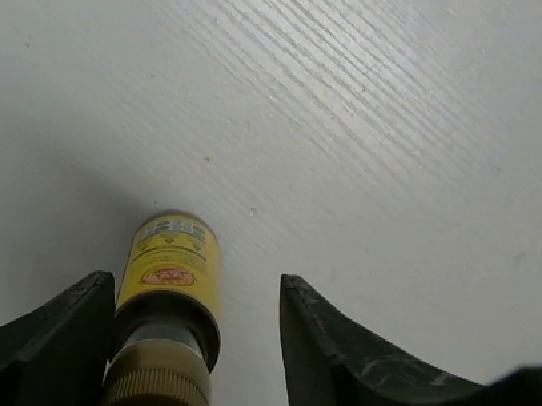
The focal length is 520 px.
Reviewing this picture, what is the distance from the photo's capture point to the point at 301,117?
0.256 m

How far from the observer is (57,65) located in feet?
0.771

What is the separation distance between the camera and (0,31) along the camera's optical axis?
0.229 meters

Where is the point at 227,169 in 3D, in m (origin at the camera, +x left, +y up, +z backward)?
(0.022, 0.016, -0.256)

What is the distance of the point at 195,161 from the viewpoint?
0.253 m

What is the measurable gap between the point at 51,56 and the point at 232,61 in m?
0.084

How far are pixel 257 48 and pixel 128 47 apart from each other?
0.196 ft

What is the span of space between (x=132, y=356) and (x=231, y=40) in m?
0.165

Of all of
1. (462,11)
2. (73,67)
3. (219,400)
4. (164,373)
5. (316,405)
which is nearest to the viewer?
(316,405)

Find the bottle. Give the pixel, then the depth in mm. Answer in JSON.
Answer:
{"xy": [169, 286], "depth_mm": 163}

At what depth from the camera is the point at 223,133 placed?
9.92 inches

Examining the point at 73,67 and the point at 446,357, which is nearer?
the point at 73,67

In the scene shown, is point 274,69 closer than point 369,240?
Yes

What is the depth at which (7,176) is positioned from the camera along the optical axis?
0.241 metres

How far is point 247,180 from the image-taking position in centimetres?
25.8

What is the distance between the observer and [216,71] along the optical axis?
0.806ft

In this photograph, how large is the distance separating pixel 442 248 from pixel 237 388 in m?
0.131

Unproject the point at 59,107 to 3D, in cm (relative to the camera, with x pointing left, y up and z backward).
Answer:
(10.0, 4.5, -23.9)
